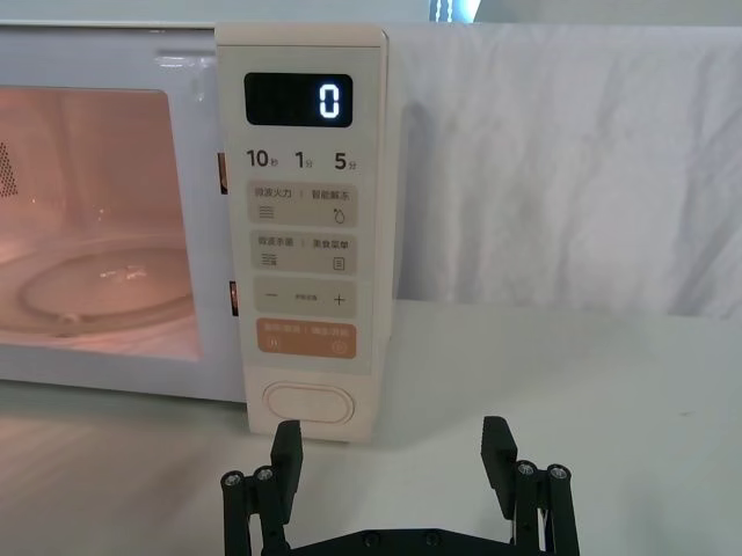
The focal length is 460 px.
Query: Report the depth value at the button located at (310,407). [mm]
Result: about 287 millimetres
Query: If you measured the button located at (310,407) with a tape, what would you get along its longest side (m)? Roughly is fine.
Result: about 0.06 metres
